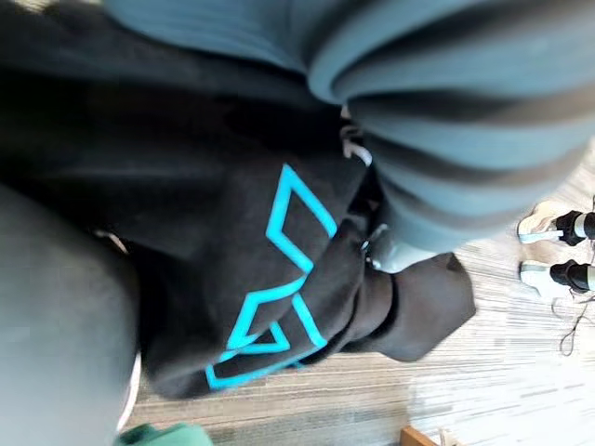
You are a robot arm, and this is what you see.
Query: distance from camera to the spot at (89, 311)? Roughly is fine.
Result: 7 cm
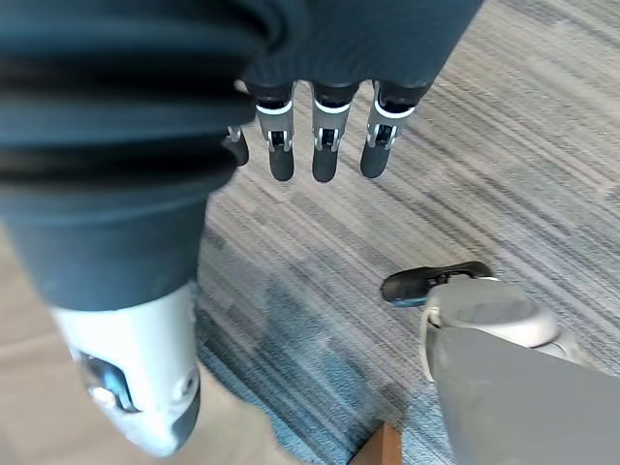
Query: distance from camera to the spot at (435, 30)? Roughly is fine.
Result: 6 cm
